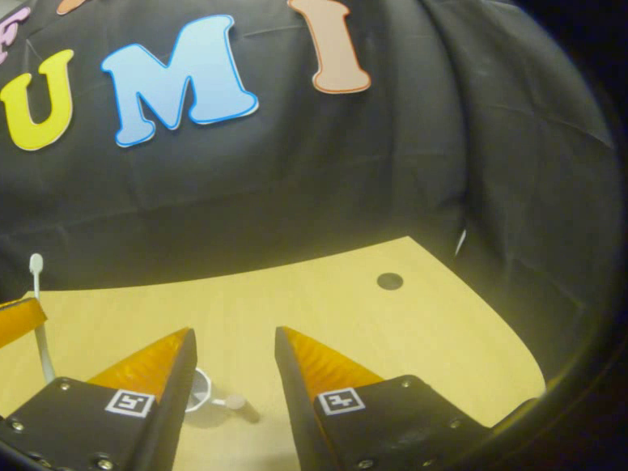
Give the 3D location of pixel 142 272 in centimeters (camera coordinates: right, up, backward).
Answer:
(-41.3, -10.5, -55.1)

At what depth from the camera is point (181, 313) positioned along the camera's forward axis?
414 millimetres

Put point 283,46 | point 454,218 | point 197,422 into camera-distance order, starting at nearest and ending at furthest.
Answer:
point 197,422 < point 283,46 < point 454,218

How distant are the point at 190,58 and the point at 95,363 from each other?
0.664 meters

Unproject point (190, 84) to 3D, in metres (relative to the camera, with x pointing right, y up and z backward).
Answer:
(-0.210, 0.339, -0.400)

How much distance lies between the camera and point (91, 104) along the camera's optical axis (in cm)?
36.1

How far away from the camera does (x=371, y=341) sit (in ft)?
1.184

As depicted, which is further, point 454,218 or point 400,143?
point 454,218

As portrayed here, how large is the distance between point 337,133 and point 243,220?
11.43 inches

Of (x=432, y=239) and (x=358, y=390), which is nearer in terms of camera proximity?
(x=358, y=390)

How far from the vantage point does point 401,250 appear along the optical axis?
58.9 centimetres

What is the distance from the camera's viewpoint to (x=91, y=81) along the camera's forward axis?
33.6 centimetres

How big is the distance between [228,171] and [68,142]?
403 millimetres

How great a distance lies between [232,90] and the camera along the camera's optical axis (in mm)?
423

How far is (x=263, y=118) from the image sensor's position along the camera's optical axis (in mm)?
464

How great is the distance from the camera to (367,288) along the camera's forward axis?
1.570 ft

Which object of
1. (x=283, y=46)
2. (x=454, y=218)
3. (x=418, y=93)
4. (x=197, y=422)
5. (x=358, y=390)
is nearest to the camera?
(x=358, y=390)

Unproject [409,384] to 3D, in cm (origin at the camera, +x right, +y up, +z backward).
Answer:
(4.2, -6.1, -8.2)

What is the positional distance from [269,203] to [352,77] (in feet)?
1.182

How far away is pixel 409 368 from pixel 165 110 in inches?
25.56

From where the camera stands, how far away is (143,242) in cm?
51.9

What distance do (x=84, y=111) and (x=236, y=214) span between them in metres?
0.455
